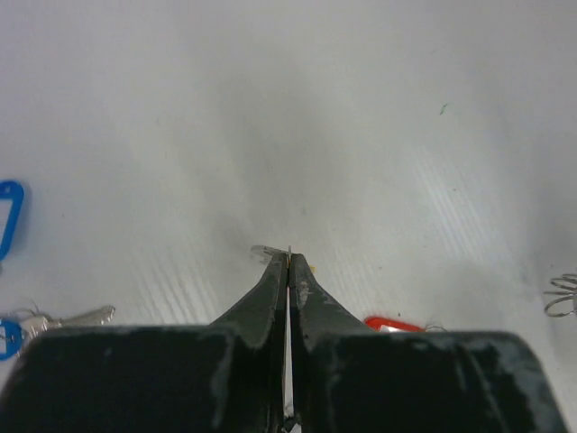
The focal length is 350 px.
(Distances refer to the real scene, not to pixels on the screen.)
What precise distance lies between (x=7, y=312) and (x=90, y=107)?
124 millimetres

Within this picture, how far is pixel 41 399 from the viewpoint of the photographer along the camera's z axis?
30 millimetres

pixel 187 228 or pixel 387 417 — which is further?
pixel 187 228

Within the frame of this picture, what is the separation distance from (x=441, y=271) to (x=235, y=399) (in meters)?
0.22

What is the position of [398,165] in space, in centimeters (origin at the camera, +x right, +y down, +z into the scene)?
(7.0, -3.4, 23.6)

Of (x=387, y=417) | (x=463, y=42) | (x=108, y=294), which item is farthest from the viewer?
(x=463, y=42)

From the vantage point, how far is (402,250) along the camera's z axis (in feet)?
0.76

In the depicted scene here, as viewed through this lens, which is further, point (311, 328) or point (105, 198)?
point (105, 198)

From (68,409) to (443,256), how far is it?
23.8cm

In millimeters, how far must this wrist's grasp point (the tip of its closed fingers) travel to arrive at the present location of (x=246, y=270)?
72

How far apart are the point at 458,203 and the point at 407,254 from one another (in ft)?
0.17

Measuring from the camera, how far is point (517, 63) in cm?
25.7

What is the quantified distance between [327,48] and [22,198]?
0.21m

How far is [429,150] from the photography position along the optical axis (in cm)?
24.0

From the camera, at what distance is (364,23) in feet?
0.79

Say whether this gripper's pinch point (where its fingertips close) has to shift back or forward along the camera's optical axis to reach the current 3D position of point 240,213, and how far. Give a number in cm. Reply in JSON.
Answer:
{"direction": "forward", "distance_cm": 6.7}

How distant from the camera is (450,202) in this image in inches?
9.43

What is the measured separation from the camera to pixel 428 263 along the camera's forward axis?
23.3 centimetres

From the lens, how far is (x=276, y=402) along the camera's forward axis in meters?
0.07

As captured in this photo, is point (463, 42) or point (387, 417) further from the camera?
point (463, 42)

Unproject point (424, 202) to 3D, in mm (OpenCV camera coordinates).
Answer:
(88, -9, 236)

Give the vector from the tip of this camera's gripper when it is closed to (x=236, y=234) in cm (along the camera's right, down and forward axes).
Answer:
(-3.3, -0.8, 6.6)

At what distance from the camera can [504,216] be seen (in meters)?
0.24

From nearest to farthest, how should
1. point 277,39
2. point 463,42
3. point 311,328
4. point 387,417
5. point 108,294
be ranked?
point 387,417, point 311,328, point 108,294, point 277,39, point 463,42

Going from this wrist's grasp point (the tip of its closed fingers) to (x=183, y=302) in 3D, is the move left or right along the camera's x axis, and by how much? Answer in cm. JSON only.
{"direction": "left", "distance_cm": 6.3}

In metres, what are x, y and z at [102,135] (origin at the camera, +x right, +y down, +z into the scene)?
(-0.114, -0.048, 0.207)

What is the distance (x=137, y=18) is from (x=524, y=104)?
10.72 inches
